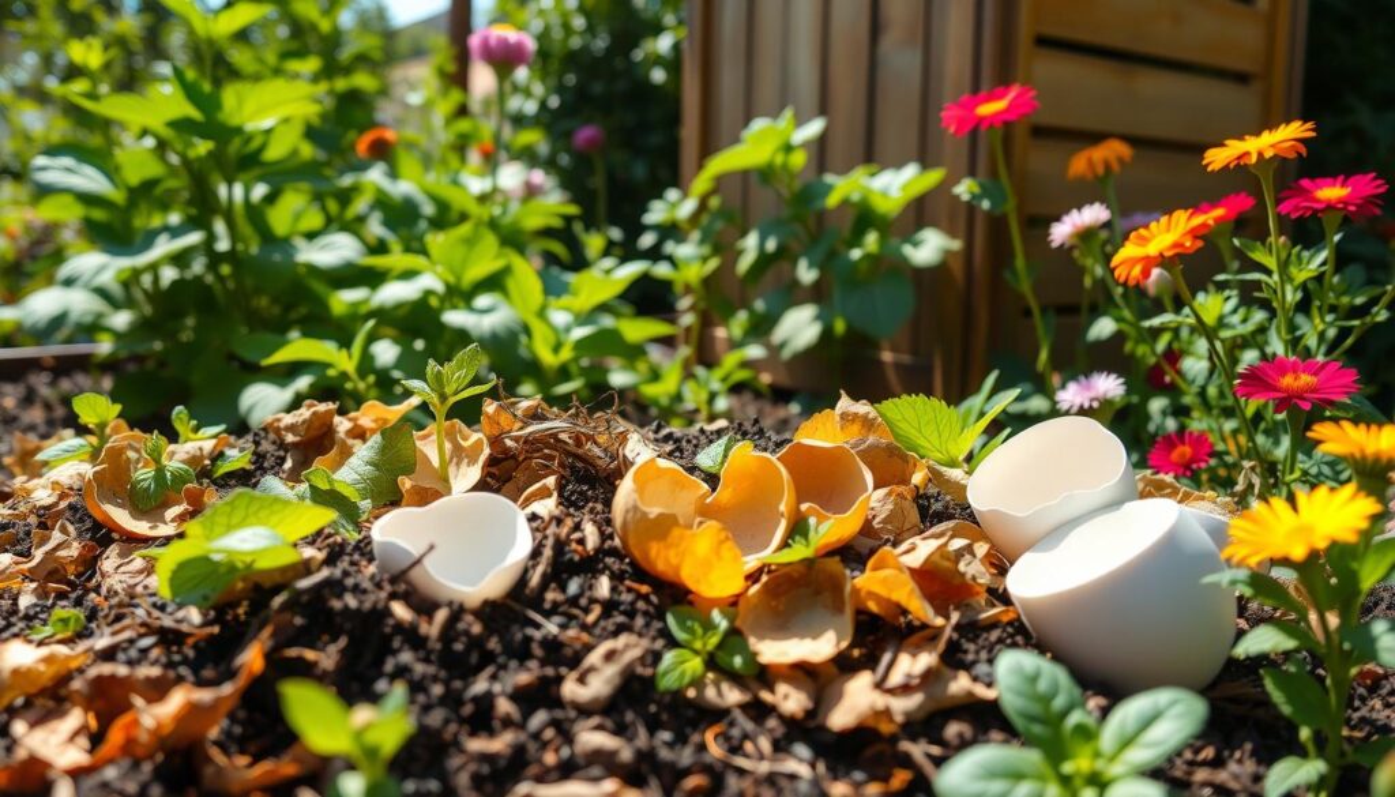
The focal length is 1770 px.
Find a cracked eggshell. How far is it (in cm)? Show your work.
Location: (1127, 596)
Endpoints: (1012, 566), (1233, 630)
Span in pixels = √((1233 - 1012)² + (630 - 566)²) = 230 px
Real span ≈ 5.2 cm
Distance = focal length × real span / span in pixels = 1770 × 5.2 / 230 = 40.0 cm
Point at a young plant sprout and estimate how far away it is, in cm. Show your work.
Location: (448, 394)
Endpoints: (442, 481), (470, 344)
Span in pixels = √((470 - 442)² + (481 - 344)²) = 140 px
Real span ≈ 3.6 cm
Distance = focal length × real span / span in pixels = 1770 × 3.6 / 140 = 45.5 cm
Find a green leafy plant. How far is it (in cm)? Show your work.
Location: (234, 545)
Endpoints: (160, 579), (326, 507)
Span in pixels = √((326 - 160)² + (579 - 507)²) = 181 px
Real span ≈ 4.0 cm
Distance = focal length × real span / span in pixels = 1770 × 4.0 / 181 = 39.1 cm
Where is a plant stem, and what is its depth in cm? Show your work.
Location: (1022, 262)
Endpoints: (993, 130), (1049, 393)
Span in pixels = √((1049 - 993)² + (393 - 130)²) = 269 px
Real span ≈ 10.4 cm
Distance = focal length × real span / span in pixels = 1770 × 10.4 / 269 = 68.4 cm
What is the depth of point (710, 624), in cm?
40.0
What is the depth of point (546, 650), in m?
0.40
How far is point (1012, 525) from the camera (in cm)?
43.6
